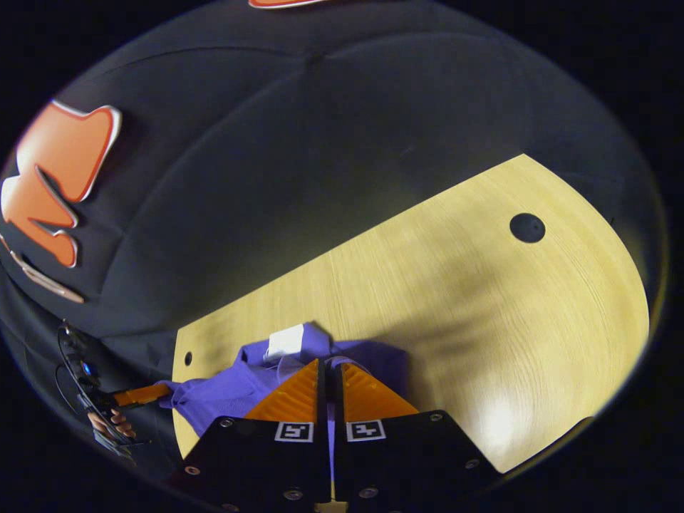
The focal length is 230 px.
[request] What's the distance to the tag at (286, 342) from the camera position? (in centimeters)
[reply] ~32.9 centimeters.
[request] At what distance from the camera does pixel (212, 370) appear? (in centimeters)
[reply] ~39.4 centimeters.
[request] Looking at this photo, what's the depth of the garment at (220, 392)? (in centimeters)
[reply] ~20.2 centimeters.
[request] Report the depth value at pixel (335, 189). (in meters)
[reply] ~0.280 meters.
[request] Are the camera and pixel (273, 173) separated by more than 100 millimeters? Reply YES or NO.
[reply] YES.
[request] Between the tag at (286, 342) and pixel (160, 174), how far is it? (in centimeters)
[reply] ~31.7 centimeters.
